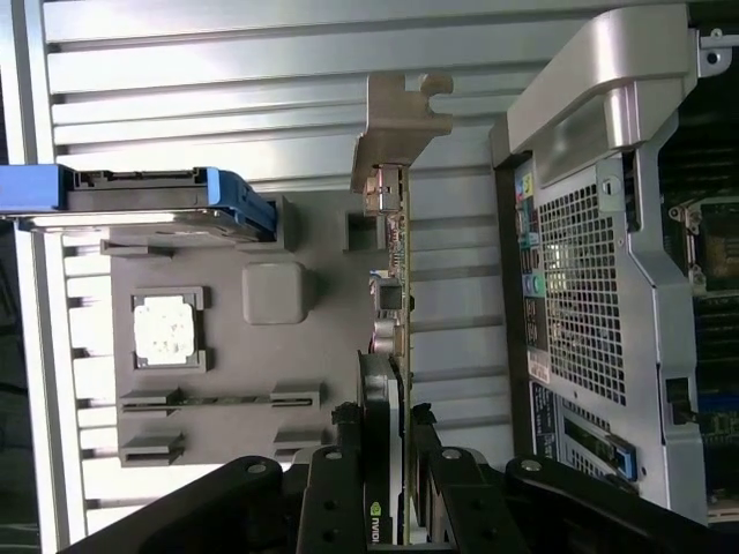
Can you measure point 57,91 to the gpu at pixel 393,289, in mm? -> About 360 millimeters apart.
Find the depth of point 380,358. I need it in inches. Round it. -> About 6 inches from the camera.
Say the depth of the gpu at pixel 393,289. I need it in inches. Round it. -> 6 inches, roughly.
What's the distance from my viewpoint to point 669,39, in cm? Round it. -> The camera is 19 centimeters from point 669,39.
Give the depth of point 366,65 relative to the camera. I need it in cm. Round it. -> Its depth is about 36 centimeters.
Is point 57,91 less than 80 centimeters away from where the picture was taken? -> yes
